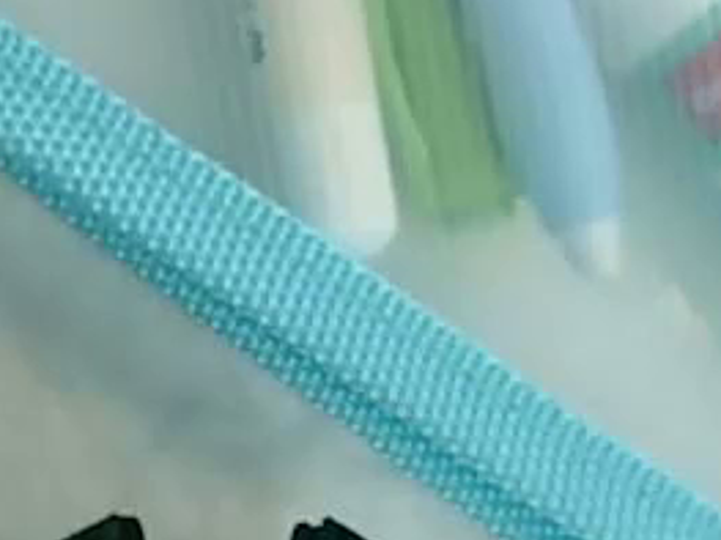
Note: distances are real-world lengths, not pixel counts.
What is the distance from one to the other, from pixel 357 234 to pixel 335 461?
0.094ft

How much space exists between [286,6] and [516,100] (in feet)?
0.095

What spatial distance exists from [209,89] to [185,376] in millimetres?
35

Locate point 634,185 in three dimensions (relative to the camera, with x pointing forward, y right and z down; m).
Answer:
(0.165, 0.035, -0.011)

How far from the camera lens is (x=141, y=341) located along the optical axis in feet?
0.490

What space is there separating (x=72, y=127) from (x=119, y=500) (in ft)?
0.147

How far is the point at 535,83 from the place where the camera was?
15.0 cm

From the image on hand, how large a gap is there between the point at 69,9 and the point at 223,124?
0.023 m

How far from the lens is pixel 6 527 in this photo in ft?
0.467

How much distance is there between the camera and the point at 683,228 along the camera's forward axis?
6.59 inches

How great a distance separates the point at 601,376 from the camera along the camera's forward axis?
16.4 cm

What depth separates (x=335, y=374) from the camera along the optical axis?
0.472ft

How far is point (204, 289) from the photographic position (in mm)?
146

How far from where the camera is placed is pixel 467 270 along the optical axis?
160mm

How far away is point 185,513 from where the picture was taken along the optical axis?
0.485 ft

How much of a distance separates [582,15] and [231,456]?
0.232 ft

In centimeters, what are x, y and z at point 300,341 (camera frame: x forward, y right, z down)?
(14.1, -0.7, 0.8)

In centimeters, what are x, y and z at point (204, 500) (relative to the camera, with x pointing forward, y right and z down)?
(14.9, -1.9, 2.8)
